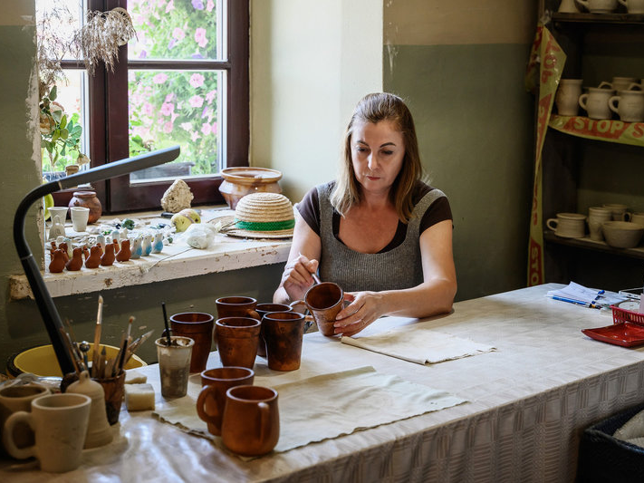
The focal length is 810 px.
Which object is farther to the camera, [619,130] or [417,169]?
[619,130]

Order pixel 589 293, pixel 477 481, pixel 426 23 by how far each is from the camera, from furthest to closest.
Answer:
pixel 426 23 > pixel 589 293 > pixel 477 481

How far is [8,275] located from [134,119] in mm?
1102

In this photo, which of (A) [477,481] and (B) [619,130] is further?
(B) [619,130]

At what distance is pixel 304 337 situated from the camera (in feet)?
7.07

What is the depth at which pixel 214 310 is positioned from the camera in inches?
119

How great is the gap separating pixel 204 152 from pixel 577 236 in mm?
1687

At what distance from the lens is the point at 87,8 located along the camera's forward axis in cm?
309

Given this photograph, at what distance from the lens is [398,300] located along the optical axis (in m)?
2.28

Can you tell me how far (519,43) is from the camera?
11.8ft

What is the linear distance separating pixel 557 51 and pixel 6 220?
7.75 feet

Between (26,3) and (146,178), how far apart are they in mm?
1186

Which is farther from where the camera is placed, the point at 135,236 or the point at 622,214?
the point at 622,214

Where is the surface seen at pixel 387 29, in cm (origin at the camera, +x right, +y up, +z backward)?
(25, 81, -311)

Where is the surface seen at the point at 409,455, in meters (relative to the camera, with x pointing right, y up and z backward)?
(0.17, -0.41, -1.54)

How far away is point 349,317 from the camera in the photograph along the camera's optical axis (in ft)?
6.93

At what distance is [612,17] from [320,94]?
1216 millimetres

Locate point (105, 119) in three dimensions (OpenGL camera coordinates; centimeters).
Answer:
(-87, 49, -324)

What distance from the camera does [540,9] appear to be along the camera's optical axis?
138 inches

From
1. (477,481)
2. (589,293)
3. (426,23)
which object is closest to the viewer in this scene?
(477,481)

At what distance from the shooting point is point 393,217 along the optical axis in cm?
268

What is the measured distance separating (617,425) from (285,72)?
2.15 m

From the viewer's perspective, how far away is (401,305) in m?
2.29
